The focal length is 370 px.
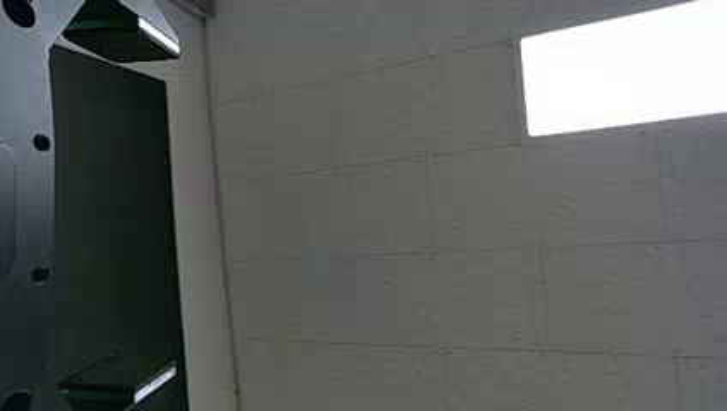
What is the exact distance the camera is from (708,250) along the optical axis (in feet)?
3.019

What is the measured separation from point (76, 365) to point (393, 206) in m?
0.913

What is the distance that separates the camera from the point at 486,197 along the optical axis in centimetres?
108.6

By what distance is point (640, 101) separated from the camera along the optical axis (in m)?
0.951

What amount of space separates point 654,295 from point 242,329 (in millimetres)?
1303

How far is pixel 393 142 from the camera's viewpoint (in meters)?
1.168

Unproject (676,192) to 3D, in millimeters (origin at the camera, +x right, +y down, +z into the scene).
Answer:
(802, -39, 936)

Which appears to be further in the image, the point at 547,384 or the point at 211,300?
the point at 211,300

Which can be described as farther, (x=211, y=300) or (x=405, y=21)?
(x=211, y=300)

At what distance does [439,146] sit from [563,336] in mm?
648

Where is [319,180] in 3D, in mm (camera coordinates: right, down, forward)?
(-144, -93, 1254)

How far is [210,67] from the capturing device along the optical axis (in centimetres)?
137.7

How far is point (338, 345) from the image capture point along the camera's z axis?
4.130 feet

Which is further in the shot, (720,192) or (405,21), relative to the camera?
(405,21)

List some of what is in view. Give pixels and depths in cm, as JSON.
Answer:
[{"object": "ceiling light", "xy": [621, 77], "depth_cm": 96.3}]

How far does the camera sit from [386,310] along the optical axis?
1199mm

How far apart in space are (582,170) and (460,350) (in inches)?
24.74

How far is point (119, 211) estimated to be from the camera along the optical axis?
3.196ft
